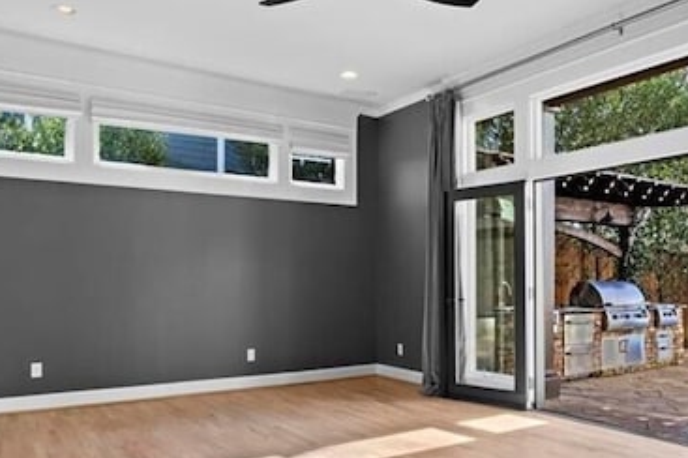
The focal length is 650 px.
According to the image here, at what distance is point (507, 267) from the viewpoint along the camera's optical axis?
5.62m

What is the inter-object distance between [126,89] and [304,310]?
8.80 ft

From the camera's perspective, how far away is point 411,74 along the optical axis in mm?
6222

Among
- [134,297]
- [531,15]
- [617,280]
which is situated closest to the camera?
[531,15]

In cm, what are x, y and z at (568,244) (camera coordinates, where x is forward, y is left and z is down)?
(883, -311, 22)

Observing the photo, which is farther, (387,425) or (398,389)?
(398,389)

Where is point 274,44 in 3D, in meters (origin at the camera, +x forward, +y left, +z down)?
(5.53, 0.55, -1.50)

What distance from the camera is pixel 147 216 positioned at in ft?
20.0

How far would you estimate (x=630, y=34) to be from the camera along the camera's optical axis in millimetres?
4574

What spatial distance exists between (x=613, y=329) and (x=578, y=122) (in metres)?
3.17

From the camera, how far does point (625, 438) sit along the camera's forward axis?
424cm

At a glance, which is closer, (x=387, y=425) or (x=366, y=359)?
(x=387, y=425)

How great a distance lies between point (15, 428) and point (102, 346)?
1.10 meters

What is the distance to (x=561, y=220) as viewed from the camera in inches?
327

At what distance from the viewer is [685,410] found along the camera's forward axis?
17.1ft

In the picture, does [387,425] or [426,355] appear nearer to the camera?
[387,425]

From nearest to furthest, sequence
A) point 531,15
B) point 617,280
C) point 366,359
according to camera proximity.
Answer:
point 531,15 → point 366,359 → point 617,280

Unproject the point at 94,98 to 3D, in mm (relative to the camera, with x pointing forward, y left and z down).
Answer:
(5906, 2124, -1103)

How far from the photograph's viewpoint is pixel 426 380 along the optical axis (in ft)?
19.7

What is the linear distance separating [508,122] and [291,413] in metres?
3.14

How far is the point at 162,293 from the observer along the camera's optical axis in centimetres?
608

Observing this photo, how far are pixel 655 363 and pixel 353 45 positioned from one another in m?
5.45

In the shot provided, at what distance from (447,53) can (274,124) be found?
2015mm
